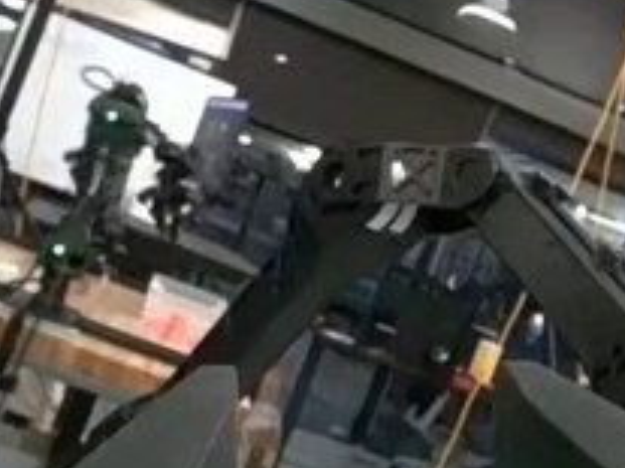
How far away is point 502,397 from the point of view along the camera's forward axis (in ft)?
0.328

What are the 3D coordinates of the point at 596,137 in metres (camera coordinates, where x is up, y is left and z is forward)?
(0.503, -1.479, 5.110)

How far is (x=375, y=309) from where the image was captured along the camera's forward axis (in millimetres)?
4501

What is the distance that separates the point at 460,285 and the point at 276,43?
5.205 ft

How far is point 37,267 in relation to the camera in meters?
1.985

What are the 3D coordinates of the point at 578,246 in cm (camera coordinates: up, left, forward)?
(-0.6, -14.1, 52.1)

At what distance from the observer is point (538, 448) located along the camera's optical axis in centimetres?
9.1

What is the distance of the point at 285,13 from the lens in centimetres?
502.8

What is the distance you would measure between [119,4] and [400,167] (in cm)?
469.6

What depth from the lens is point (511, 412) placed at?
9.8cm

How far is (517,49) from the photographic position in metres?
5.085

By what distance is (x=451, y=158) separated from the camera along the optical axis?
57.9cm

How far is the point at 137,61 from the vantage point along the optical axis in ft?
15.906

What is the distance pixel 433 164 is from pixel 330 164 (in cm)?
7.3

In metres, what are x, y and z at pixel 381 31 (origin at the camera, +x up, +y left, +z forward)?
(1.039, -0.357, 5.043)
